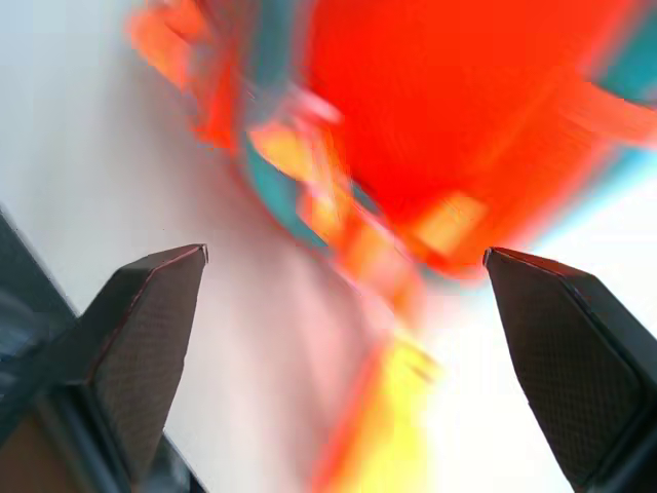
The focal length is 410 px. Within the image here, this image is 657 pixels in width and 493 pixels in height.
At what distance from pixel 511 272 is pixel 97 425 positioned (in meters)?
0.084

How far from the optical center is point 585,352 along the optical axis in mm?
64

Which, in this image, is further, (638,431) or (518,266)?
(518,266)

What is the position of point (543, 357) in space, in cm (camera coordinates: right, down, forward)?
(4.1, 2.1, 7.5)

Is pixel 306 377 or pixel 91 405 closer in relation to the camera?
pixel 91 405

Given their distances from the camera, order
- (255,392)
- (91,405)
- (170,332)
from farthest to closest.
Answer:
(255,392)
(170,332)
(91,405)

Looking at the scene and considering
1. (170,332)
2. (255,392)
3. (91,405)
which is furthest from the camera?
(255,392)

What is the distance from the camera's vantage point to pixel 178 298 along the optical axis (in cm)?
8.3

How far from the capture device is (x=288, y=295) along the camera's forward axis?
8.09 inches

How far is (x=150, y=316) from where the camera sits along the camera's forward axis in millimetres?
69

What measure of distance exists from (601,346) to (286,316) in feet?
0.498

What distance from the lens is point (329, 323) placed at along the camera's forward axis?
7.84 inches

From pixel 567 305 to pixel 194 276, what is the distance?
7.7 centimetres

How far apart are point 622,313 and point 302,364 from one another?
0.143 metres

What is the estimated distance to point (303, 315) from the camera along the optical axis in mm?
200

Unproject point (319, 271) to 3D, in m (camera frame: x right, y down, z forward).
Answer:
(-0.002, 0.013, 0.214)

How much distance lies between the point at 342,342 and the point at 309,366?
0.76 inches

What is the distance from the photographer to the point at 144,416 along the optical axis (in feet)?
0.217

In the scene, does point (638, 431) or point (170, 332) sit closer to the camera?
point (638, 431)

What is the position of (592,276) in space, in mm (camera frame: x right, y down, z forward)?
(48, 5, 71)

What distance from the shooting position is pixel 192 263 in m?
0.093

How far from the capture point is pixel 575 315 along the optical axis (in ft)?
0.219

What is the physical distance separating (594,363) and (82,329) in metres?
0.078
